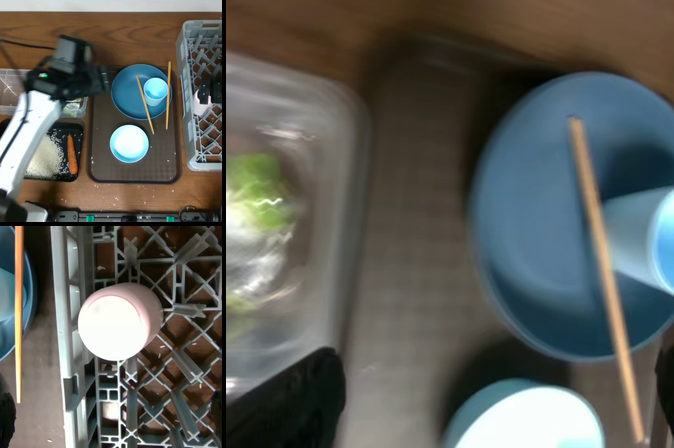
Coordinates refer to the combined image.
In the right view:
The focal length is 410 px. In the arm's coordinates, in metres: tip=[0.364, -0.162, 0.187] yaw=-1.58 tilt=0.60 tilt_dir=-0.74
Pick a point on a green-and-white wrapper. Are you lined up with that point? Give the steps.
Green-and-white wrapper: at (254, 204)
Spot straight below the gripper: (376, 267)
Error right in the picture ≈ -0.067 m
Error up in the picture ≈ 0.040 m
Picture right, in the arm's axes = (cos(yaw), sin(yaw)) = (cos(-1.58), sin(-1.58)) = (-0.009, -1.000)
Picture up, in the arm's axes = (-sin(yaw), cos(yaw)) = (1.000, -0.009)
Move = error right · picture right + error up · picture up = -0.067 · (-0.009, -1.000) + 0.040 · (1.000, -0.009) = (0.041, 0.067) m
Target = tip + move = (0.364, -0.162) + (0.041, 0.067) = (0.405, -0.095) m
Distance to move = √(0.041² + 0.067²) = 0.079 m
Lined up (within 0.02 m)? 0.079 ≥ 0.02, so no
